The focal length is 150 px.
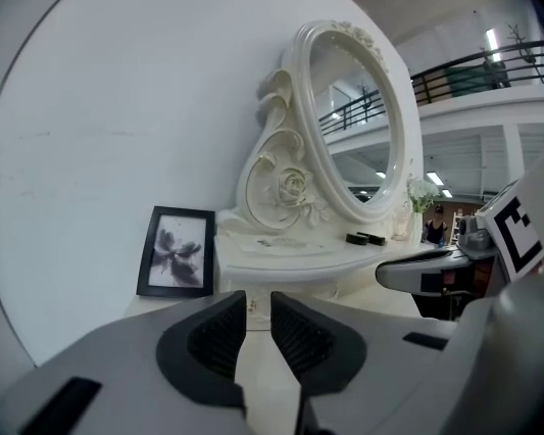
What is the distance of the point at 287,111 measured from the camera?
0.836 feet

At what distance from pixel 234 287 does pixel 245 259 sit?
32 millimetres

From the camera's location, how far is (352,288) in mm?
306

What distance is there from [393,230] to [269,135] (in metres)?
0.527

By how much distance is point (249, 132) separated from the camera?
11.33 inches

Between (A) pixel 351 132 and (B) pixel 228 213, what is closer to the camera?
(B) pixel 228 213

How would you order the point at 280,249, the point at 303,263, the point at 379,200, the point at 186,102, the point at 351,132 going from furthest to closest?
the point at 351,132
the point at 379,200
the point at 186,102
the point at 280,249
the point at 303,263

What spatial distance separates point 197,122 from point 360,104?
5.000 metres

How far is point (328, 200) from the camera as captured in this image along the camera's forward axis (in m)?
0.325

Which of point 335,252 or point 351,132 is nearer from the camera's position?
point 335,252

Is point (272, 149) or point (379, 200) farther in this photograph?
point (379, 200)

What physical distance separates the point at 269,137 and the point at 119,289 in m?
0.416

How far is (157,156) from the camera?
0.224 metres

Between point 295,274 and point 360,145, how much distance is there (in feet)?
12.255

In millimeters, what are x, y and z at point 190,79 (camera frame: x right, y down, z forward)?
(-159, -284, 223)

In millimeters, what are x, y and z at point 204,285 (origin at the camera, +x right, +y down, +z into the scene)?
(-99, 102, 205)

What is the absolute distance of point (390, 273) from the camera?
0.461ft

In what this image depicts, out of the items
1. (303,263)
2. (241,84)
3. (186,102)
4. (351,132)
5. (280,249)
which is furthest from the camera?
(351,132)

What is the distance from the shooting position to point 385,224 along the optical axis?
1.473ft

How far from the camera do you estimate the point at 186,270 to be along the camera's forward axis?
0.672ft

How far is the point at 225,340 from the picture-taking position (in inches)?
3.07

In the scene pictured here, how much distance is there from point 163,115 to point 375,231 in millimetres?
599

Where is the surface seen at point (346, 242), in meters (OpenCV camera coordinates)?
(0.169, 0.056, 0.333)
